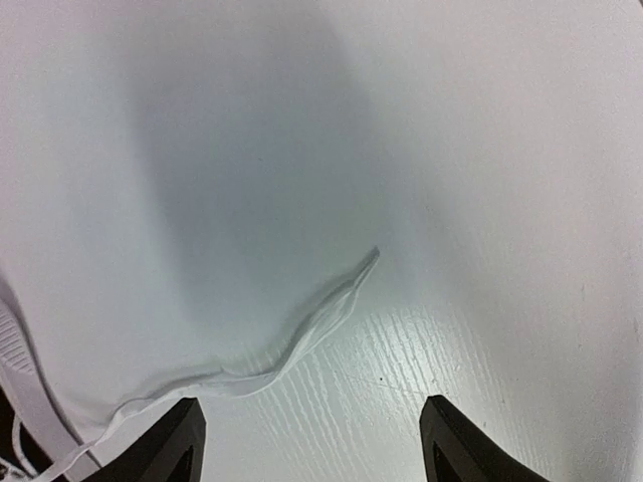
i need the depth for the spot at x=161, y=383 Roughly 179 mm.
Please determine how far apart the spot at x=161, y=383 and the spot at x=265, y=356 are. Roughly 71 mm in a straight line.
Distance of the spot at x=117, y=163 from the lens? The camera is 163 mm from the spot at x=117, y=163.
